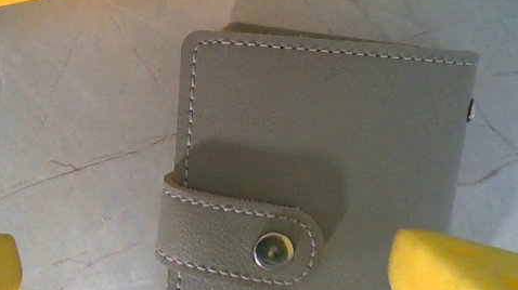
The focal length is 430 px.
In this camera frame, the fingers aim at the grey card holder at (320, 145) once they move up.
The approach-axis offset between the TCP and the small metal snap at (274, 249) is 0.9cm.
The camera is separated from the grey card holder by 10.5cm.
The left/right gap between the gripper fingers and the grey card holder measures 2.9cm right.
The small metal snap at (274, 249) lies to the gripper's right.
